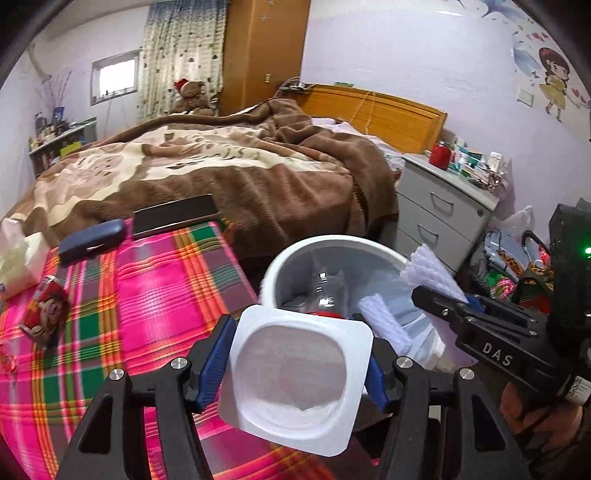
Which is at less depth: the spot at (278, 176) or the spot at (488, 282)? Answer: the spot at (488, 282)
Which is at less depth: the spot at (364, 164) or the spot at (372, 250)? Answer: the spot at (372, 250)
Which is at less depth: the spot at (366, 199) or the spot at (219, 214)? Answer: the spot at (219, 214)
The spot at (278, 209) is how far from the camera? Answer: 62.8 cm
